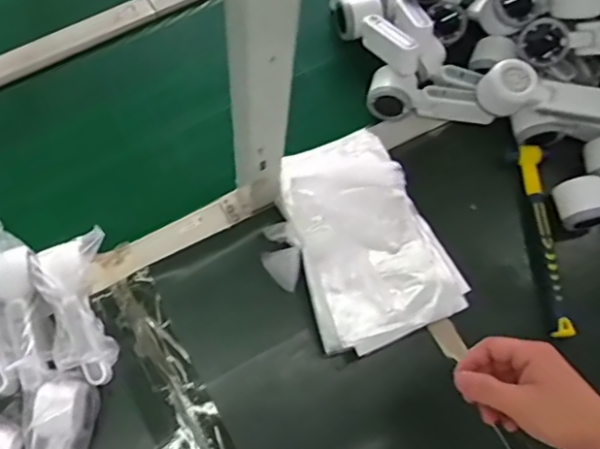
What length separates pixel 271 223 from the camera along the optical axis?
0.748m

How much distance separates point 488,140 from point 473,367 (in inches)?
14.16

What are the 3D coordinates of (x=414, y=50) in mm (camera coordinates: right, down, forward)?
(141, -219, 764)

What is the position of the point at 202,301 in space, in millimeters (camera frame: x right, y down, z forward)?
(-115, 89, 703)

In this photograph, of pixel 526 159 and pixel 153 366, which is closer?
pixel 153 366

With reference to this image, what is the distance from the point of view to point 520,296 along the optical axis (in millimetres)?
754

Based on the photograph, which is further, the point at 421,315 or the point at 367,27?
the point at 367,27

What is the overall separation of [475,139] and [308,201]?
0.260 meters

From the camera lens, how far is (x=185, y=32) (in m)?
0.578

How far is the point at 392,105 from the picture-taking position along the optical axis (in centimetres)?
79.7

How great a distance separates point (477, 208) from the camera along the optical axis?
79.6 cm

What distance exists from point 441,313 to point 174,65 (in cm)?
40.4

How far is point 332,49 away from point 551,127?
1.001 feet

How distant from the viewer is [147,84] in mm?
630

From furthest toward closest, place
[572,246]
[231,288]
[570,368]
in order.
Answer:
[572,246]
[231,288]
[570,368]

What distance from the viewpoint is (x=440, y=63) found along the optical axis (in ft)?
2.724

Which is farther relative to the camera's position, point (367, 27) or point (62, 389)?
point (367, 27)

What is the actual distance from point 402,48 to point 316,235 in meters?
0.266

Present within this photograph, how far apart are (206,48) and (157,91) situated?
0.085 metres

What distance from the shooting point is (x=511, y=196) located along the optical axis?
0.798 metres

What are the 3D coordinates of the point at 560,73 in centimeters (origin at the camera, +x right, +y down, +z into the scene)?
(33.5, -19.8, 81.2)

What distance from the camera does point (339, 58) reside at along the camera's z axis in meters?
0.854

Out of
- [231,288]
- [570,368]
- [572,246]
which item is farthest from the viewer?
[572,246]
